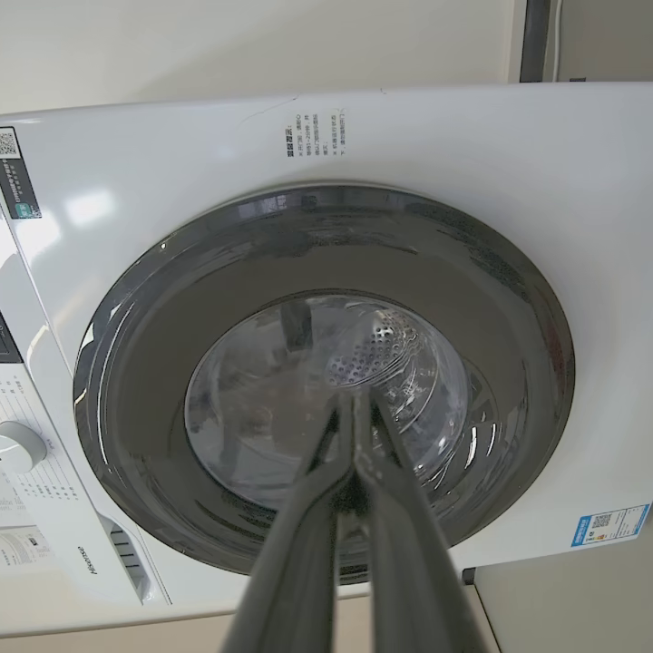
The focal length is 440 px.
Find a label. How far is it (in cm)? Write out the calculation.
Pixel: (607, 527)
Endpoints: (575, 532), (643, 519)
Apparent span = √((643 − 575)² + (532 − 519)²) = 69 px
Actual span ≈ 9.4 cm
Depth = focal length × actual span ÷ apparent span = 440 × 9.4 ÷ 69 = 59.9 cm
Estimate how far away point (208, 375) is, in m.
0.409
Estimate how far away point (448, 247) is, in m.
0.332
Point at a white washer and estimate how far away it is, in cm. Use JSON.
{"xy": [538, 293], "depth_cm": 36.2}
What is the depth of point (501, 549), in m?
0.600
